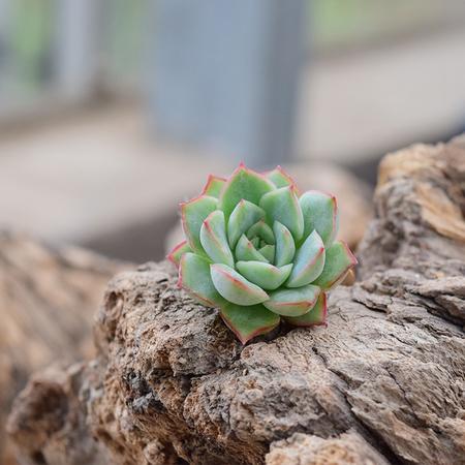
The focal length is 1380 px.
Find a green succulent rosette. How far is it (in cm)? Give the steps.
Pixel: (261, 251)
Opposite edges: (181, 214), (336, 284)
Span in pixels = sqrt((336 - 181)^2 + (284 - 214)^2) = 170 px
Real span: about 5.7 cm
Depth = focal length * real span / span in pixels = 1380 * 5.7 / 170 = 46.3 cm
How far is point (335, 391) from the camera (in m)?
0.450
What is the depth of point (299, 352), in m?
0.466
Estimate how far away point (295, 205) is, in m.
0.463
